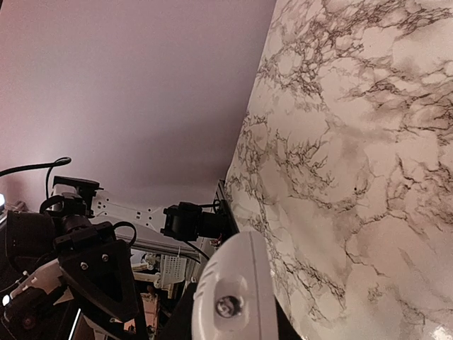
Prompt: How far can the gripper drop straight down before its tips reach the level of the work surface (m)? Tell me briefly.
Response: The fingertips are 0.140 meters off the work surface.

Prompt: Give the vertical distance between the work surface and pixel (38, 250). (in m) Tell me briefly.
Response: Relative to the work surface, the height of pixel (38, 250) is 0.301 meters.

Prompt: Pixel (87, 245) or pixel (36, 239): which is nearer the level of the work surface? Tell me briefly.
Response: The one that's lower is pixel (87, 245).

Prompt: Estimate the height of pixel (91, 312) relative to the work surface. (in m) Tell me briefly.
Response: Measured up from the work surface, pixel (91, 312) is at 0.224 meters.

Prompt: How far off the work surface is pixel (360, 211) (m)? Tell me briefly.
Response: Pixel (360, 211) is 0.000 meters above the work surface.

